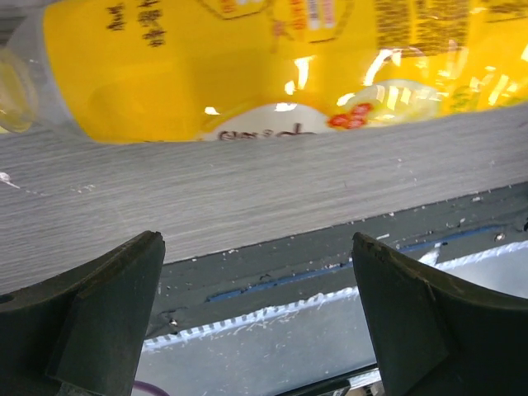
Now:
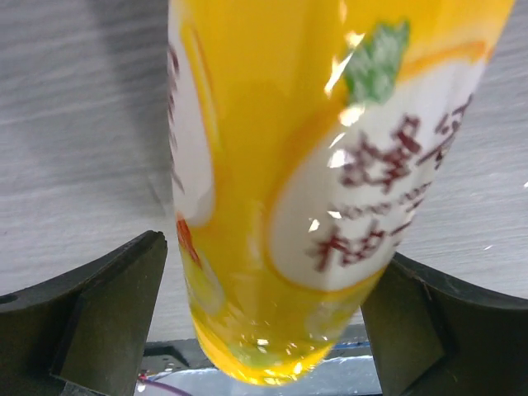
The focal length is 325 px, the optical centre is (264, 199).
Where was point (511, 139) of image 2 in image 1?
out of view
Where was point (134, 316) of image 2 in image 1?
on the gripper
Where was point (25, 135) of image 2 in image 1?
out of view
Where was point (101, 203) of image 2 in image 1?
out of view
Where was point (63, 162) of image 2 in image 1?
out of view
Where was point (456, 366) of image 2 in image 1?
on the gripper
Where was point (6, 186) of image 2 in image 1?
out of view
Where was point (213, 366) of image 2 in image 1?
[167, 333]
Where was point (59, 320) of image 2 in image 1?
on the gripper
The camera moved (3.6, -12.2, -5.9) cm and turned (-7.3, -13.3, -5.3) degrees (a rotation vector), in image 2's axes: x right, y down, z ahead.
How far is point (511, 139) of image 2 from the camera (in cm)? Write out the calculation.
In image 1: out of view, so can't triangulate
Depth: about 12.8 cm
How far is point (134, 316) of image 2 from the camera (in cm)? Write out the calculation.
In image 1: it moves with the camera, so can't triangulate
Depth: about 11.4 cm
